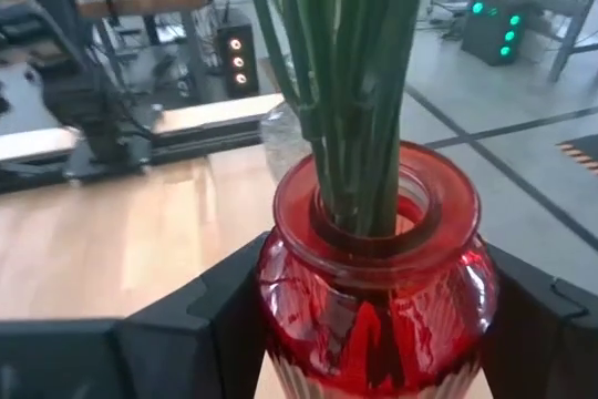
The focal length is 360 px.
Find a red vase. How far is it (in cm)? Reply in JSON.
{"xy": [378, 304], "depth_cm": 7.2}
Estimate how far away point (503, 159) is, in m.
2.012
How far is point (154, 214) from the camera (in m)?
0.512
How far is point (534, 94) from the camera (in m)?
2.567
